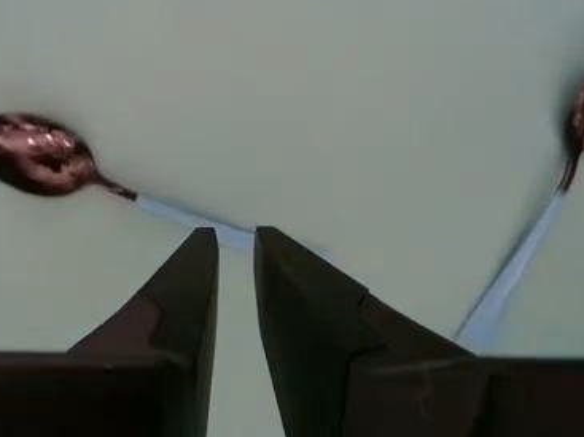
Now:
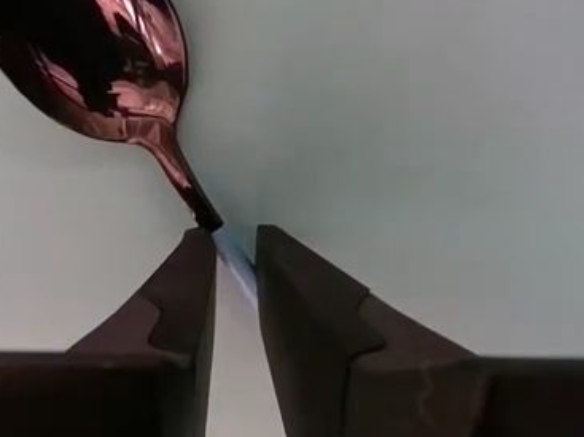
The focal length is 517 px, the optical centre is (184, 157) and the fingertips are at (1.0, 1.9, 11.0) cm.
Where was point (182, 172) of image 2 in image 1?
[120, 187]
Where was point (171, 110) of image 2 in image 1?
[90, 162]
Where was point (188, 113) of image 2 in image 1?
[97, 160]
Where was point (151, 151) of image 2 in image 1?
[99, 185]
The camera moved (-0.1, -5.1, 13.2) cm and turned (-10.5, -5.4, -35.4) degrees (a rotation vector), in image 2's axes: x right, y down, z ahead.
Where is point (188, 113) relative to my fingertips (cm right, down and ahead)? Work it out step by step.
Same point in image 1: (97, 160)
Lens distortion: small
With the camera's turn undone = (97, 160) rotated by (10.5, 5.4, 35.4) degrees = (185, 33)
Parallax in y = 33 − 113 = -80 px
Pixels from centre = 33 − 157 = -124 px
Depth = (focal length × move down − pixels from centre × move ahead) / parallax = (517 × (-5.1) − (-124) × 13.2) / (-80) = (-2636.7 − (-1636.8)) / (-80) = -999.9 / (-80) = 12.5 cm
Right of the camera = (x − centre x) × depth / focal length = (188 − 184) × 12.5 / 517 = 0.1 cm
Down from the camera = (y − centre y) × depth / focal length = (113 − 157) × 12.5 / 517 = -1.1 cm
Offset = (right, down, depth) − fingertips = (0.1, -1.1, 12.5) − (1.0, 1.9, 11.0) = (-0.9, -3.0, 1.5) cm
Between the fingers? no
